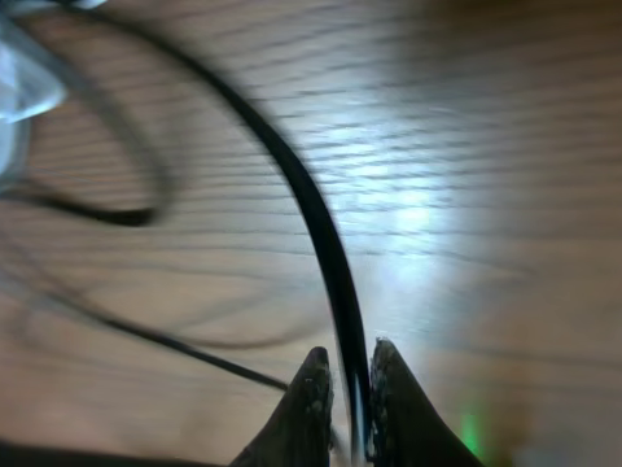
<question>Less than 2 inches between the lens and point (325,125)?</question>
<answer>nope</answer>
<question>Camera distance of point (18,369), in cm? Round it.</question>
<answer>Looks like 29 centimeters.</answer>
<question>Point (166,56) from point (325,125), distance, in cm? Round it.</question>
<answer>5 centimeters</answer>
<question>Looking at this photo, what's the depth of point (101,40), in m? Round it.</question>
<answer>That's 0.13 meters.</answer>
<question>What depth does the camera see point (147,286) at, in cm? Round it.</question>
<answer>About 20 centimeters from the camera.</answer>
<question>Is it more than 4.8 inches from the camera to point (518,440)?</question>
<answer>yep</answer>
